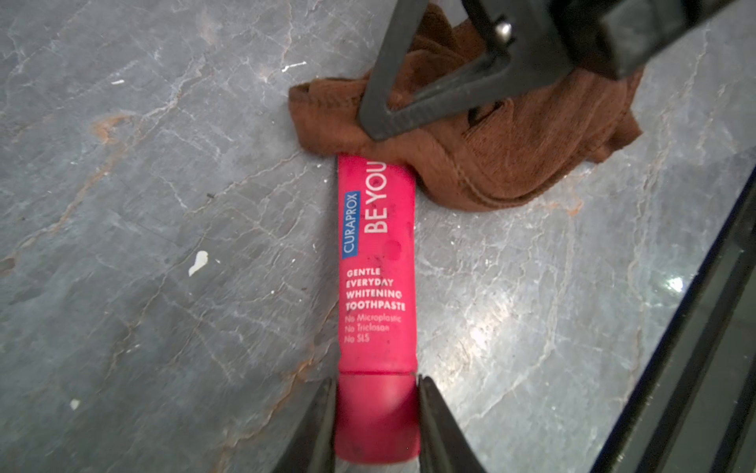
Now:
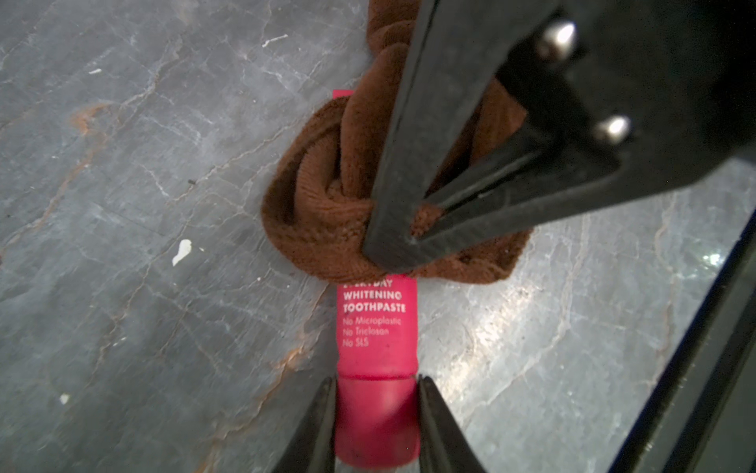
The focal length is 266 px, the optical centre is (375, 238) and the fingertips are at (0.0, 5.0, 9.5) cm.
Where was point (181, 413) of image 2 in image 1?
[192, 420]
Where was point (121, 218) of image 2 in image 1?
[139, 227]
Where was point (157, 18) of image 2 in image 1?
[181, 36]
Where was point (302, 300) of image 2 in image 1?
[313, 314]
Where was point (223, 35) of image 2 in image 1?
[245, 57]
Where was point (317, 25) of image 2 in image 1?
[334, 56]
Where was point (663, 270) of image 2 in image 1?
[634, 299]
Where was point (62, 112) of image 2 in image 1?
[82, 120]
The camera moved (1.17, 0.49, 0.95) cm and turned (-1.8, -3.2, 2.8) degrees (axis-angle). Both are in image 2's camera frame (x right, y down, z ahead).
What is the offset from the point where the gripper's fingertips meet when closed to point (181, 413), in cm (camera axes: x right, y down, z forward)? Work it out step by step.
Same point in image 1: (192, 420)
Lens distortion: small
Without the rotation = (192, 420) rotated by (1.8, 3.2, -2.8) degrees = (225, 410)
Disparity in x = 225 - 181 = 44 px
Pixels from centre = 225 - 375 = -150 px
Depth = (focal length × move right - pixels from centre × move ahead) / disparity = (266 × 1.17 - (-150) × 0.95) / 44 = (311.22 - (-142.5)) / 44 = 453.72 / 44 = 10.3 cm
Right of the camera ≈ -7.6 cm
Down from the camera ≈ 6.4 cm
From the fingertips = (right, down, depth) - fingertips = (-7.6, 6.4, 10.3) - (0.0, 5.0, 9.5) = (-7.6, 1.4, 0.8) cm
Between the fingers? no
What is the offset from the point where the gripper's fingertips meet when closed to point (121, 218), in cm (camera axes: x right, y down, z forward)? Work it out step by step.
Same point in image 1: (139, 227)
Lens distortion: small
Without the rotation = (139, 227) rotated by (1.8, 3.2, -2.8) degrees = (164, 230)
Disparity in x = 164 - 121 = 43 px
Pixels from centre = 164 - 375 = -211 px
Depth = (focal length × move right - pixels from centre × move ahead) / disparity = (266 × 1.17 - (-211) × 0.95) / 43 = (311.22 - (-200.45)) / 43 = 511.67 / 43 = 11.9 cm
Right of the camera = (x - centre x) × depth / focal length = (121 - 375) × 11.9 / 266 = -11.4 cm
Down from the camera = (y - centre y) × depth / focal length = (218 - 238) × 11.9 / 266 = -0.9 cm
From the fingertips = (right, down, depth) - fingertips = (-11.4, -0.9, 11.9) - (0.0, 5.0, 9.5) = (-11.4, -5.9, 2.4) cm
Between the fingers? no
